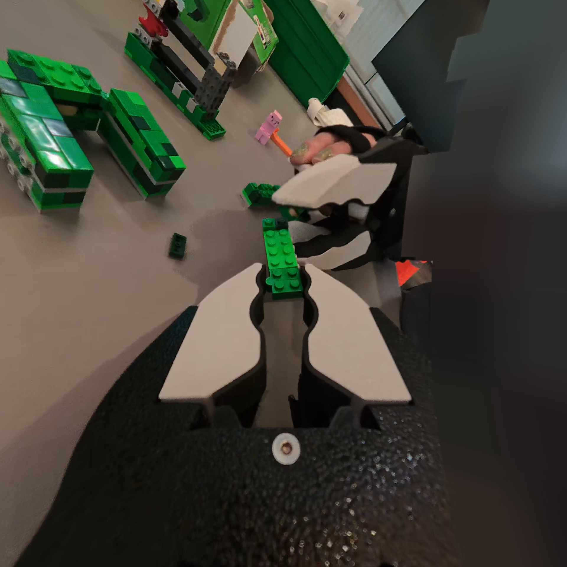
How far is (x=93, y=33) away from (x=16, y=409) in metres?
0.280

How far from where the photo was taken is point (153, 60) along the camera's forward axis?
0.209m

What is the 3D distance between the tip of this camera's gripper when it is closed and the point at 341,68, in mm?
606

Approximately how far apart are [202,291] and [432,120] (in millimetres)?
3119

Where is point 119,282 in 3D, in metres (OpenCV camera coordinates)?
(-0.084, -0.001, 0.122)

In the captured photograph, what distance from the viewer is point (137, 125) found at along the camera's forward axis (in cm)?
13.2

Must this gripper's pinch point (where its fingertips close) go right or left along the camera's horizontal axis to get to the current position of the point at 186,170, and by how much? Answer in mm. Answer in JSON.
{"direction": "left", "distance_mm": 80}

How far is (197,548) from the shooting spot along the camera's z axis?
0.124 ft

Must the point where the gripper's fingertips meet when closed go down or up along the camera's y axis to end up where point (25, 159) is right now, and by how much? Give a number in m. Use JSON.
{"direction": "up", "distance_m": 0.041}

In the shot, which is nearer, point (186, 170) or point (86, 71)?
point (86, 71)

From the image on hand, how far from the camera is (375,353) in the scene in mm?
75

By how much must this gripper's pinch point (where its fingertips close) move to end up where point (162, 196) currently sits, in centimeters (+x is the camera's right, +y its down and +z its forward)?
(-8.4, -5.2, 2.1)

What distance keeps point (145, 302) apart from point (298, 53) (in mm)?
658

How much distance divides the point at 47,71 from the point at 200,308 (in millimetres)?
138

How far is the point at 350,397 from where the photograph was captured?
0.064 m

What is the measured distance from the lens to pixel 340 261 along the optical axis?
0.185 metres

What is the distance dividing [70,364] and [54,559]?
7.7cm

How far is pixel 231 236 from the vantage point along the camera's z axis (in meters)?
0.196

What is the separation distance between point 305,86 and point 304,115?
0.070m

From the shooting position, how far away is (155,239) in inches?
5.78

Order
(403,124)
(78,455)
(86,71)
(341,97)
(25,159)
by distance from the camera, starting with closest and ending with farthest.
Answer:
(78,455)
(25,159)
(86,71)
(341,97)
(403,124)

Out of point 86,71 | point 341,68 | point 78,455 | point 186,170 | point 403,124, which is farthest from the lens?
point 403,124

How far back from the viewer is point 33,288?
98 mm

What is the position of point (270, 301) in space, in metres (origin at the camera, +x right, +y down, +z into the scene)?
(-0.011, 0.015, 0.191)

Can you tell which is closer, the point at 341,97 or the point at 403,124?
the point at 341,97

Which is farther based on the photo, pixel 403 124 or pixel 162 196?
pixel 403 124

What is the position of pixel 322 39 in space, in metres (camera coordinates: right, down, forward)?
(0.082, -0.508, 0.495)
